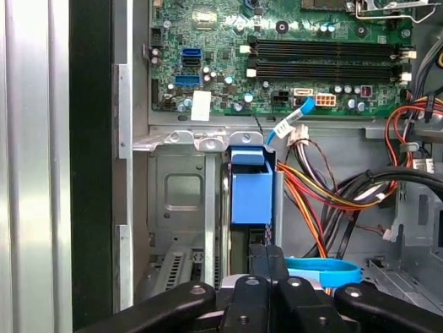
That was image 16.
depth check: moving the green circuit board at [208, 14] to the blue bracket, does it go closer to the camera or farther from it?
Closer

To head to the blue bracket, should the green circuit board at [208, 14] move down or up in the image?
Down

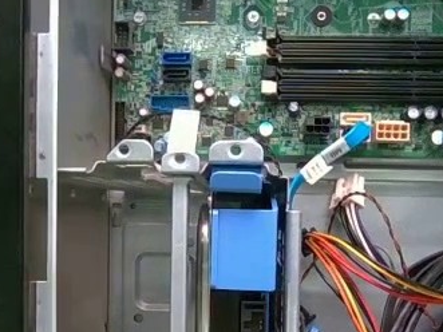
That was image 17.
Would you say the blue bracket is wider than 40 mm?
No

